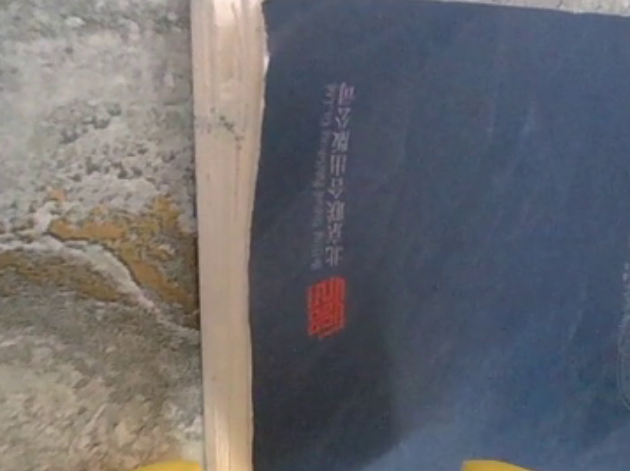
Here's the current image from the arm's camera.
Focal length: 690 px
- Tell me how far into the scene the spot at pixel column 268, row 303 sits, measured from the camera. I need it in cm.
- 8.5 cm
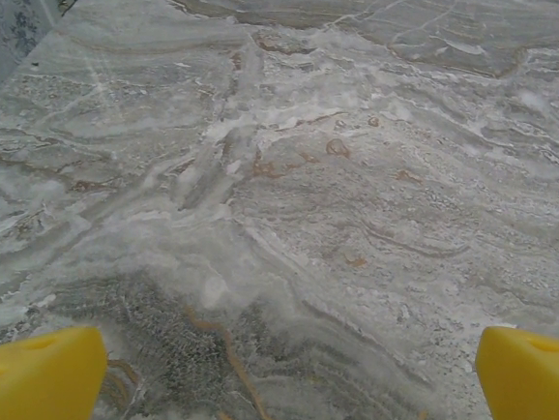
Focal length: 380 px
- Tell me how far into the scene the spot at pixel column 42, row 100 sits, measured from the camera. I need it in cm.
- 25.5 cm
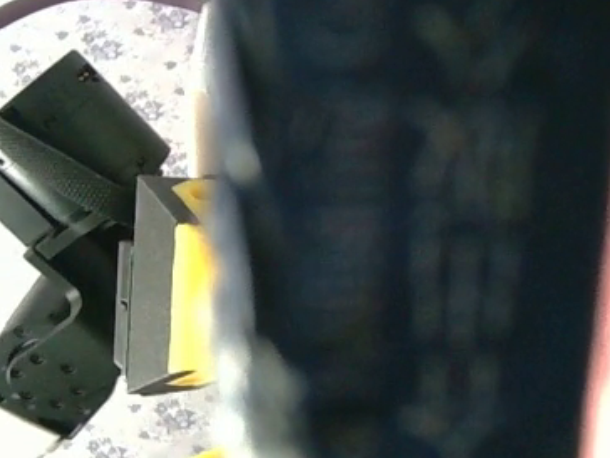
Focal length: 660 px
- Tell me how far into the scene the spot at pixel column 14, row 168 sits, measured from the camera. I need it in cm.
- 25.9 cm
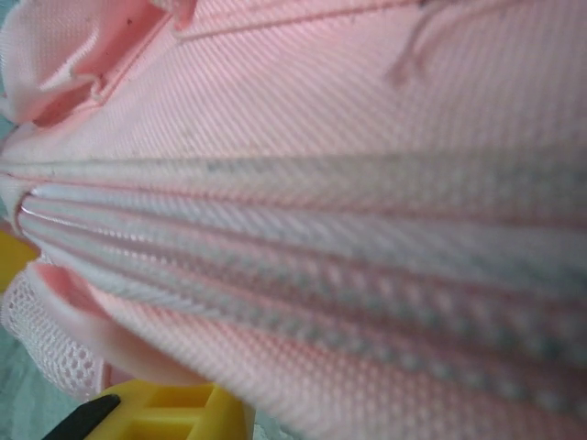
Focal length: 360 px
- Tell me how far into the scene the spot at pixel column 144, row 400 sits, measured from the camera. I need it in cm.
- 6.3 cm
